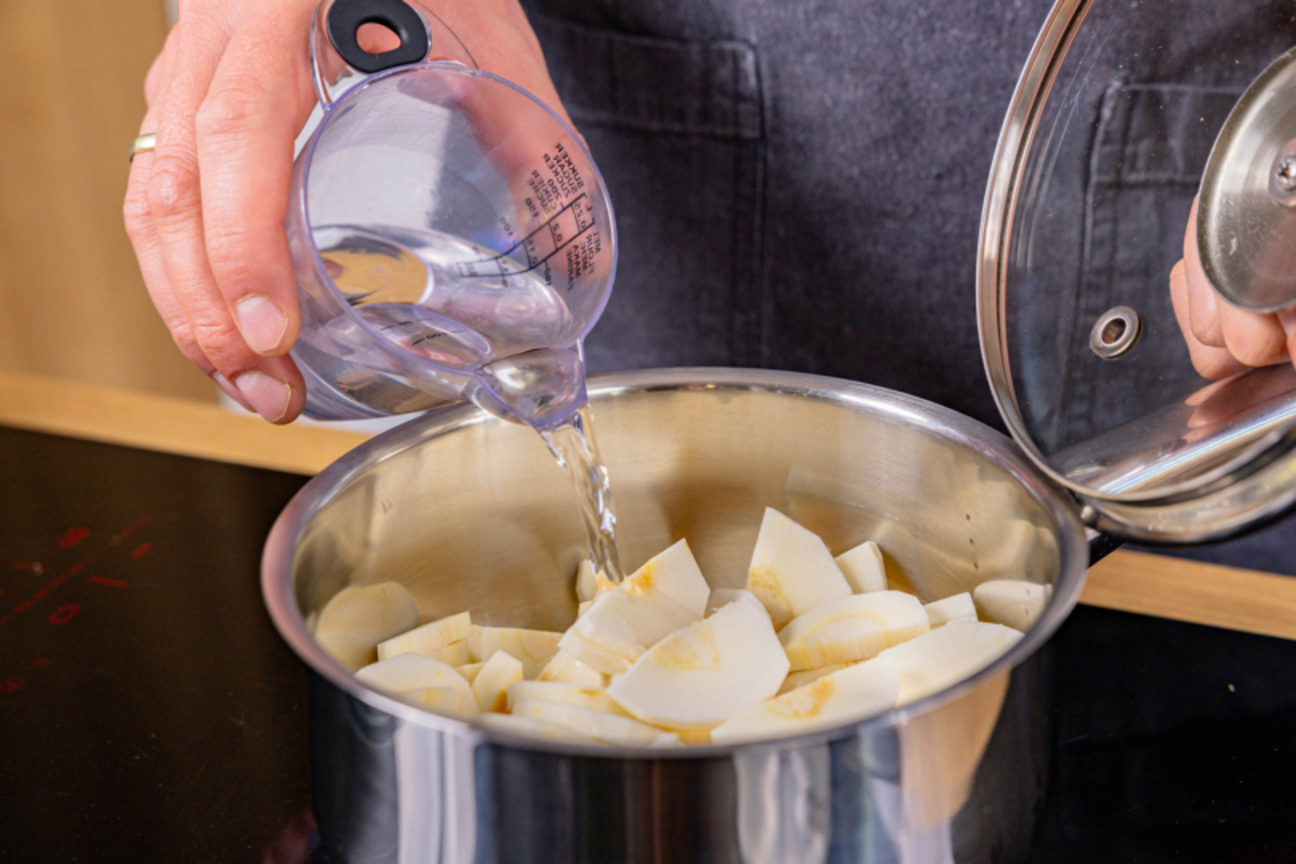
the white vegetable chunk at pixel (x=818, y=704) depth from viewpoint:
412 mm
